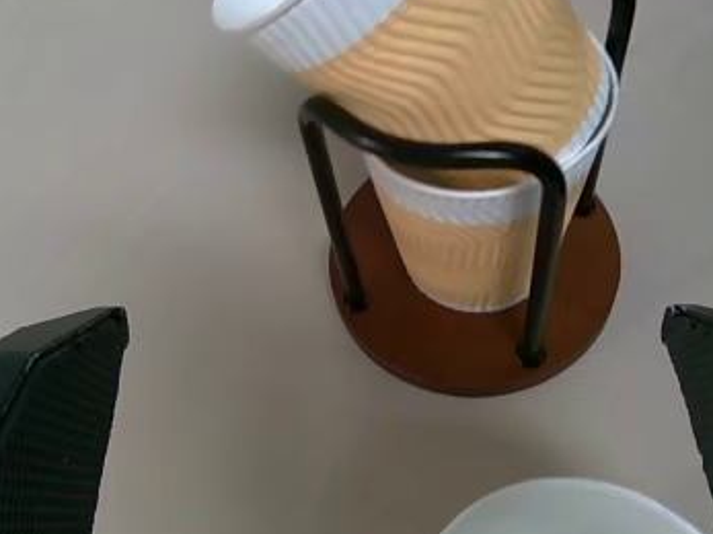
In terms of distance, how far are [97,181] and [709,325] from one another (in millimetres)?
317

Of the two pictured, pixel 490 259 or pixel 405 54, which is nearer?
pixel 405 54

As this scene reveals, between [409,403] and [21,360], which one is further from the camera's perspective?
[409,403]

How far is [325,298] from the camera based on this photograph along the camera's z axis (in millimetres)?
319

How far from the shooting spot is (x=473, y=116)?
0.20 metres

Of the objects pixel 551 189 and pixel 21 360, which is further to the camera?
pixel 551 189

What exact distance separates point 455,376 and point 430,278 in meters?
0.04

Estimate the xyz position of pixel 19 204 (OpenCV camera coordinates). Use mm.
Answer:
(-156, -29, 366)

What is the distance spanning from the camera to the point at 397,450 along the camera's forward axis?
0.28 metres

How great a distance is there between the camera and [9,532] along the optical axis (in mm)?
66

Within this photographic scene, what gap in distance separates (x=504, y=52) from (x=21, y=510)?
0.509 ft

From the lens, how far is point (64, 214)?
1.179 ft

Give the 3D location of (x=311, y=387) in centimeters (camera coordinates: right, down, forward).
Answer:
(-1.7, 4.5, 30.1)

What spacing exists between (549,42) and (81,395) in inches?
6.05

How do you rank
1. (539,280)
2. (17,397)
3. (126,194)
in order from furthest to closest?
1. (126,194)
2. (539,280)
3. (17,397)

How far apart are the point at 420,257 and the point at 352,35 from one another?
0.10 m

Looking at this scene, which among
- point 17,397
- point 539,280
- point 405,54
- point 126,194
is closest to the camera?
point 17,397

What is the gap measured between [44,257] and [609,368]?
23.7 centimetres

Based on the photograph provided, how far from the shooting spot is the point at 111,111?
38.4 centimetres

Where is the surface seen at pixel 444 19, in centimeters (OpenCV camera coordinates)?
(1.9, -5.4, 17.9)

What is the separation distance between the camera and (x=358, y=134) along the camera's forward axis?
19.5 centimetres

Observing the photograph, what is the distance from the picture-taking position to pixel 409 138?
0.20 metres

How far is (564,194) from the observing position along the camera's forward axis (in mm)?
202
